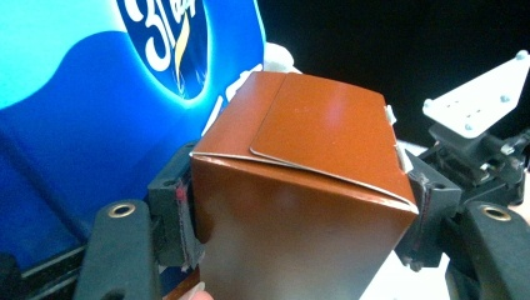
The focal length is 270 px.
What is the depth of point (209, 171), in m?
0.073
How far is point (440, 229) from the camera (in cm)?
7.6
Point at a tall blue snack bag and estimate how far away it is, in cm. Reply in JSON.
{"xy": [75, 136], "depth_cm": 6.0}
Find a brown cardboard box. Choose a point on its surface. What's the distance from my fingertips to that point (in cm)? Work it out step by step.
Where the fingertips would meet: pixel (289, 155), depth ≈ 11.2 cm
Brown cardboard box: pixel (300, 188), depth ≈ 6.9 cm
Forward = object depth − fingertip depth = 6.9 − 11.2 = -4.3 cm
Right of the fingertips ≈ -0.1 cm
Down from the fingertips ≈ 0.8 cm
Total distance = √(forward² + right² + down²) = √((-4.3)² + (-0.1)² + 0.8²) = 4.4 cm
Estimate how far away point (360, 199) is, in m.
0.068
